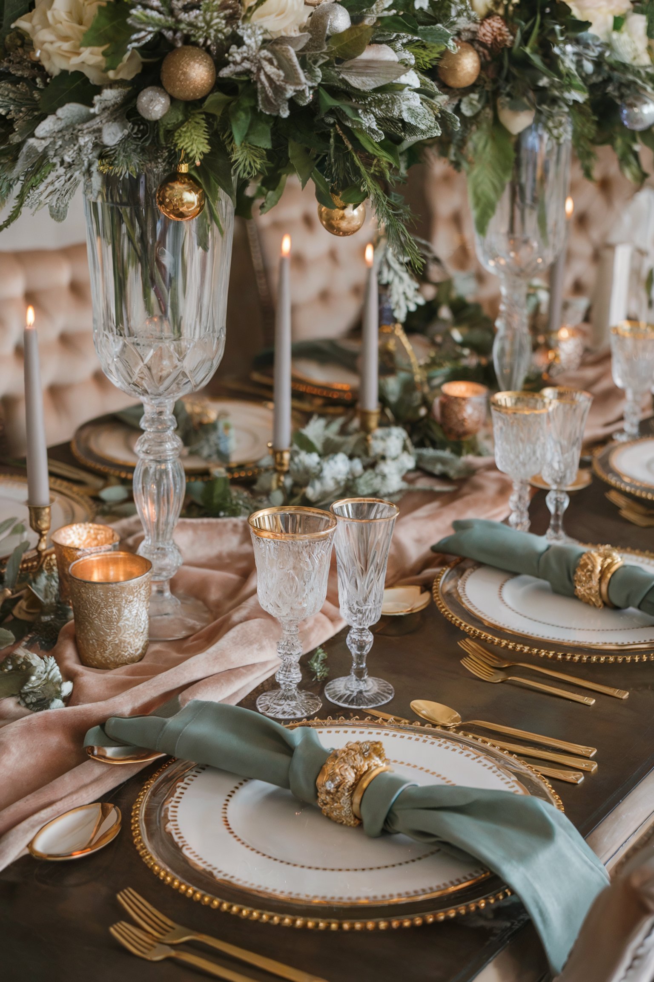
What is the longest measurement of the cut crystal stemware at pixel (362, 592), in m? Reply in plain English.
Somewhere around 0.2 metres.

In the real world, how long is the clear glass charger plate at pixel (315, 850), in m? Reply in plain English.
It's about 0.3 metres long.

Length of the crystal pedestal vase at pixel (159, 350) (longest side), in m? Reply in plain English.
About 0.4 metres, I think.

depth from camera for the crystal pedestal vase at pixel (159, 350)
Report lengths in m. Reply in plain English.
About 1.5 metres from the camera.

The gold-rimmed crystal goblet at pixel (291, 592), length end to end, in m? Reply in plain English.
Somewhere around 0.2 metres.

